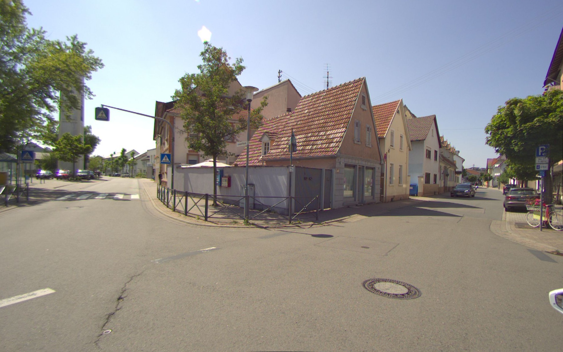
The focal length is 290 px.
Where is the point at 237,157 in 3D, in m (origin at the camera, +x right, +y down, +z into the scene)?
(-3.94, -1.67, 24.75)

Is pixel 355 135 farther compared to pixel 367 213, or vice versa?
pixel 355 135

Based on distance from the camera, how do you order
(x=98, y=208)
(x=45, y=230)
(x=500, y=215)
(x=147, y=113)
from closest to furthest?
(x=45, y=230), (x=98, y=208), (x=500, y=215), (x=147, y=113)

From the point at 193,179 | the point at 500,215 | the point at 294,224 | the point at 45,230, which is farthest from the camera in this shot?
the point at 193,179

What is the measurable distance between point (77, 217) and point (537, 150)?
16.6m

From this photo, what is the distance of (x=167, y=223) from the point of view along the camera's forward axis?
30.7ft

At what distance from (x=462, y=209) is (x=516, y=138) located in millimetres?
6751

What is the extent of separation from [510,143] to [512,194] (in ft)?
25.1

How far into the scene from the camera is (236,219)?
10283mm

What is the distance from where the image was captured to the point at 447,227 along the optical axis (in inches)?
392

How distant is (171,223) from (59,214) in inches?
174

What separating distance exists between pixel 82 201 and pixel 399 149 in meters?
22.6

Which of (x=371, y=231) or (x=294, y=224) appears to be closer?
(x=371, y=231)

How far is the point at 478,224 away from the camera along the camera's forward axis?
37.1ft

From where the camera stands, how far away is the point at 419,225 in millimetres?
10437

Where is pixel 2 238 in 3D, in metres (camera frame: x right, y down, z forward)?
(-6.54, 1.34, 6.72)

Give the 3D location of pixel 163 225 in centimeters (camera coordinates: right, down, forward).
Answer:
(-373, 142, 895)

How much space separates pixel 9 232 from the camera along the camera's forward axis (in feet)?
24.6

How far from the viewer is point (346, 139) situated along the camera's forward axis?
16314 millimetres

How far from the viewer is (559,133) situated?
32.4 feet

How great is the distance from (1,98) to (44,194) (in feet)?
31.9

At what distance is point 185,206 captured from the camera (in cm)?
1354

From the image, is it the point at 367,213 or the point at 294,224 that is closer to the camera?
the point at 294,224
